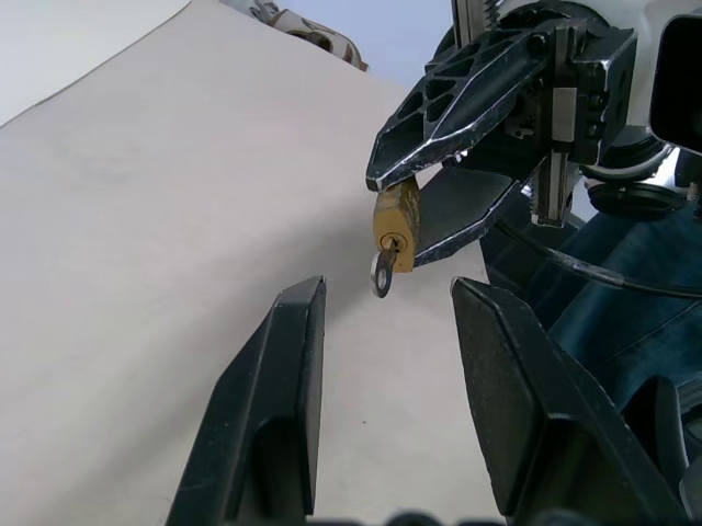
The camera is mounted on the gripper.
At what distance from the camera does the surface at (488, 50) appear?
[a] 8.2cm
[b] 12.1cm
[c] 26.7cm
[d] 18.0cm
[b]
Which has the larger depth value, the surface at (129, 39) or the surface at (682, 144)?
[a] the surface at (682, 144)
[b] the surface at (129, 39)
[b]
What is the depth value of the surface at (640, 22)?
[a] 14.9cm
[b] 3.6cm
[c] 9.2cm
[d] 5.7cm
[a]
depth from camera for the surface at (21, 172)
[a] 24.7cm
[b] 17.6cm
[a]
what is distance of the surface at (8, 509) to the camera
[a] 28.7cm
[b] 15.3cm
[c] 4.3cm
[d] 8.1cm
[b]
